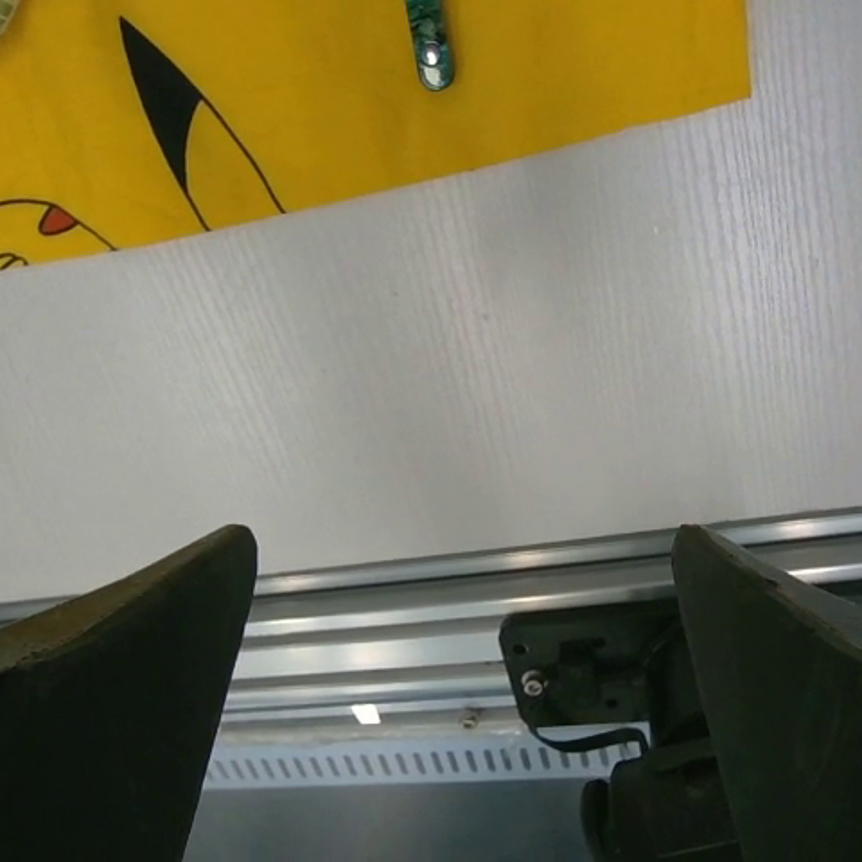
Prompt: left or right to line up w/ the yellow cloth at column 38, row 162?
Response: Left.

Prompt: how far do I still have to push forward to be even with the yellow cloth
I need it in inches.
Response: 7.6 in.

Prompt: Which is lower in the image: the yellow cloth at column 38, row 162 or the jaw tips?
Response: The jaw tips.

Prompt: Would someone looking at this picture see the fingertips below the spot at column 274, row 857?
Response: No.

